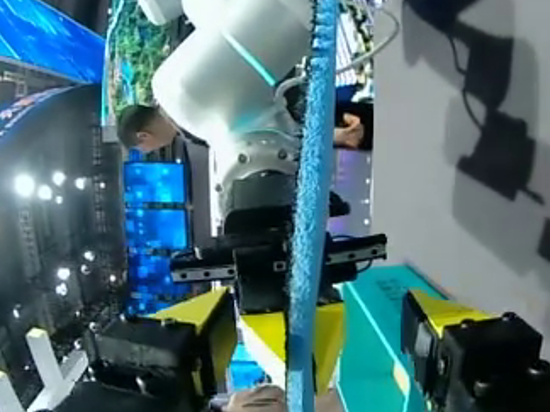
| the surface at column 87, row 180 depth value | 538.1 centimetres |
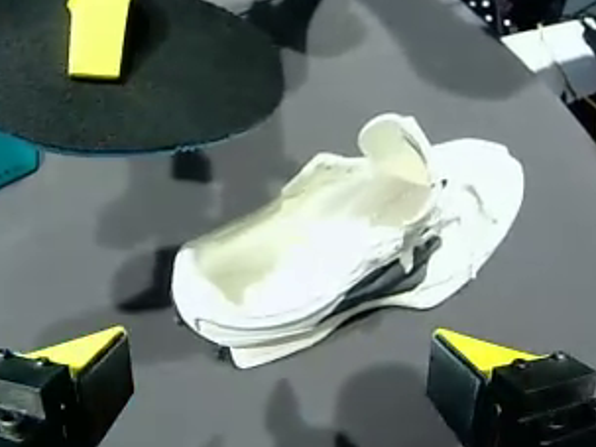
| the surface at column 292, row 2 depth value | 52.9 centimetres |
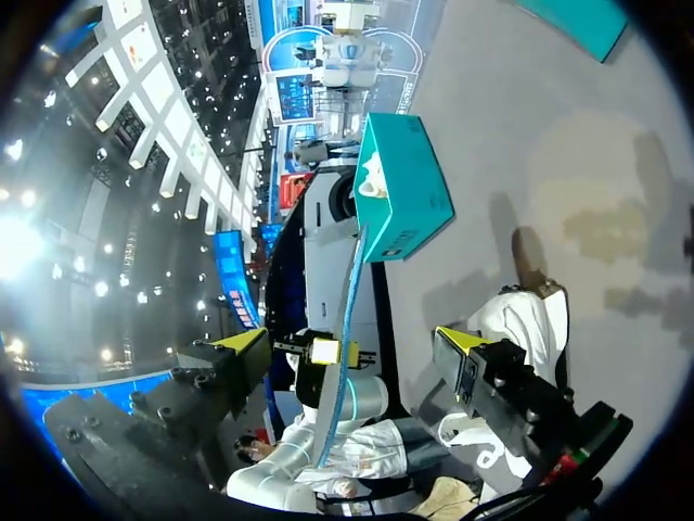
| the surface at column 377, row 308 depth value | 268.4 centimetres |
